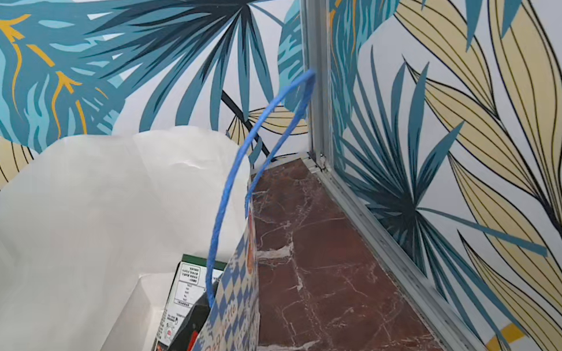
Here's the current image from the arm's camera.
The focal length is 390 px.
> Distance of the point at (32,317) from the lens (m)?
I'd say 0.316 metres.
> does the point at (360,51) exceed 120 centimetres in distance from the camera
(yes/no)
no
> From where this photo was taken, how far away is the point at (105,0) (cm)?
Close to 55.5 centimetres.
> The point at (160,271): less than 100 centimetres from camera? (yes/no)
yes
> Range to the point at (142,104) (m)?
0.641 metres.
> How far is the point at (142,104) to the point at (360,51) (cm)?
It's about 34.8 centimetres.
